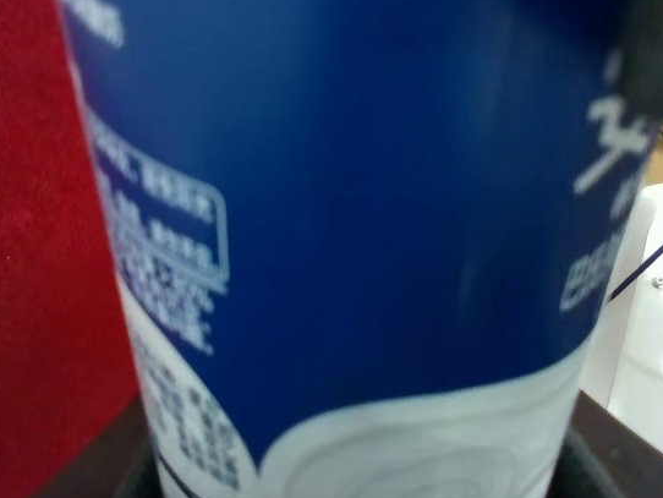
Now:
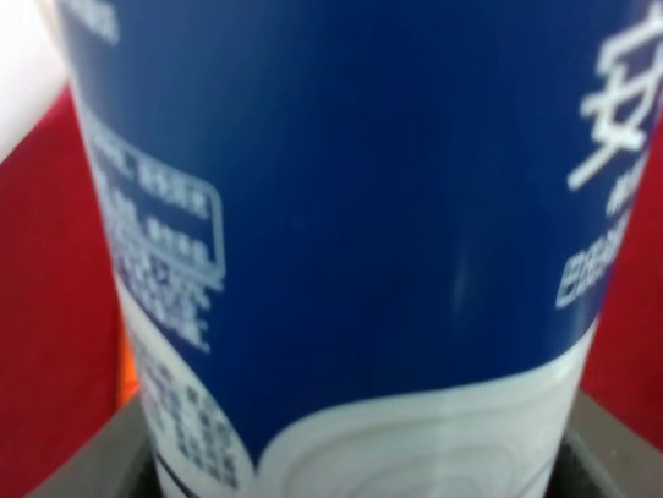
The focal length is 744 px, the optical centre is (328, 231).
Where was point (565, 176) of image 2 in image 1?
moved
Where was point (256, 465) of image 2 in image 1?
moved
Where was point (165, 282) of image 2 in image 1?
moved
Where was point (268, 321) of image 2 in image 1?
moved
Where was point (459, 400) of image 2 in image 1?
moved
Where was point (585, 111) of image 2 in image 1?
moved
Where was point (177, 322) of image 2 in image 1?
moved
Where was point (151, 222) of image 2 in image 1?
moved
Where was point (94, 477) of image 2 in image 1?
moved
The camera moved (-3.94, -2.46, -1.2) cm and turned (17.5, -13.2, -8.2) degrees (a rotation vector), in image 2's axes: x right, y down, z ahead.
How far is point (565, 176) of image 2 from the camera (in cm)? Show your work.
In image 1: it moved, so can't triangulate
Estimated depth ~ 5.7 cm
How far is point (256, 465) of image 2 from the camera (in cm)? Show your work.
In image 1: it moved, so can't triangulate
Estimated depth ~ 6.9 cm
